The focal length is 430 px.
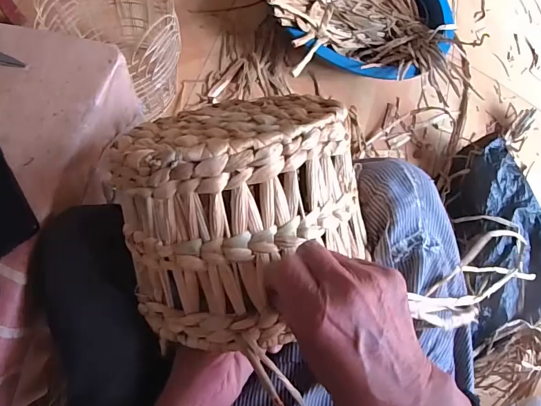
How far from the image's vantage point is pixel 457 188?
0.920 metres

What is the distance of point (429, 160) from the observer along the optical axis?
951 millimetres

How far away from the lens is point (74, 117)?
44.8cm

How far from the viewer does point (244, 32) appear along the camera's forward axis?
0.976 m

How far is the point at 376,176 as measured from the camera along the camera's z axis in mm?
464

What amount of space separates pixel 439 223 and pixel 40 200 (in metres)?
0.444

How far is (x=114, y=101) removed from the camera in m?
0.497

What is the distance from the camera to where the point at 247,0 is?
0.996m

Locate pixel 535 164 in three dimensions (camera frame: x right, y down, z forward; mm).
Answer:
(741, -121, 1003)

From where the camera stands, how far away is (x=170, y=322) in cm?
34.9

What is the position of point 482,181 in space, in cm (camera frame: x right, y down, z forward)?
(47.5, -5.7, 86.1)

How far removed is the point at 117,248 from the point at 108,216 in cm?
3.2

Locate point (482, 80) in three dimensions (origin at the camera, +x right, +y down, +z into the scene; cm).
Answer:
(60.0, -34.3, 103.7)

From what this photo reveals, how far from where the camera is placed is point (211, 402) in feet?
1.168
